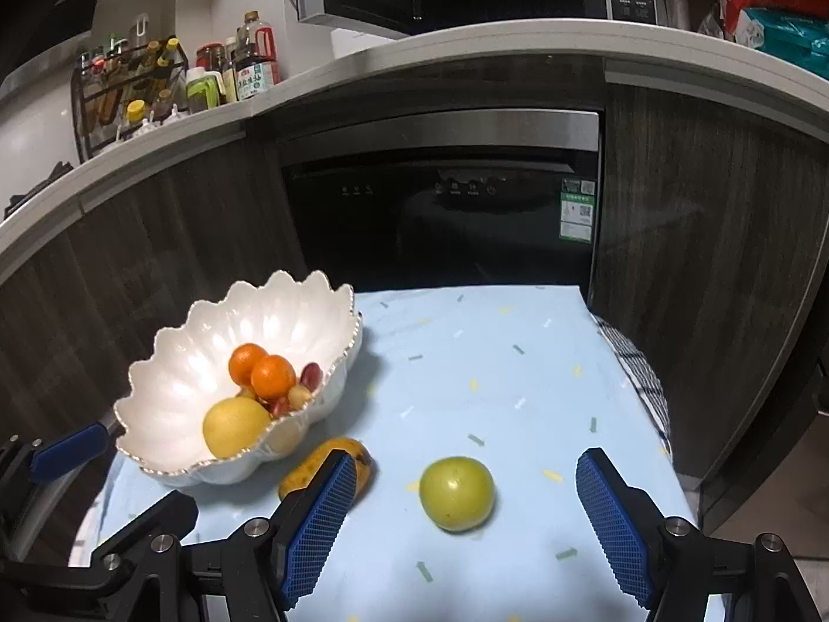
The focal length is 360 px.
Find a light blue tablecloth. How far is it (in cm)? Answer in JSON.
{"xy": [490, 597], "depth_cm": 18.2}
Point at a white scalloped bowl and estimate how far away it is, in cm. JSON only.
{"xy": [173, 375], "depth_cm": 31.7}
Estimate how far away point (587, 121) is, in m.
0.34
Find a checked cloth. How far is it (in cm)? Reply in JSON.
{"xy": [636, 375], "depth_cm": 31.1}
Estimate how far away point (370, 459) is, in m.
0.25
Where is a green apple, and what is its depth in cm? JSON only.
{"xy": [457, 493], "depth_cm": 20.1}
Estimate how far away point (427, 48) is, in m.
0.32
